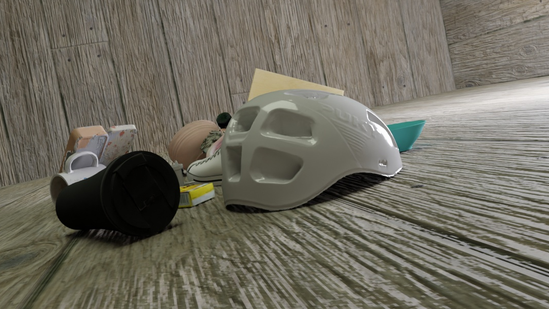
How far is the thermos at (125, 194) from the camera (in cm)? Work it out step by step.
Edge pixels: (55, 199), (180, 199)
Physical span parallel to the image plane ≈ 17.2 cm
Span in pixels = 180 - 55 = 125 px
Focal length ≈ 470 px
Distance from the camera = focal length · physical span / span in pixels = 470 · 17.2 / 125 = 64.7 cm
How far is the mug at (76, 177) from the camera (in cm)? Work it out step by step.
Edge pixels: (49, 189), (97, 156)
Physical span parallel to the image plane ≈ 12.0 cm
Span in pixels = √((97 - 49)² + (189 - 156)²) = 58 px
Distance from the camera = focal length · physical span / span in pixels = 470 · 12.0 / 58 = 97.2 cm
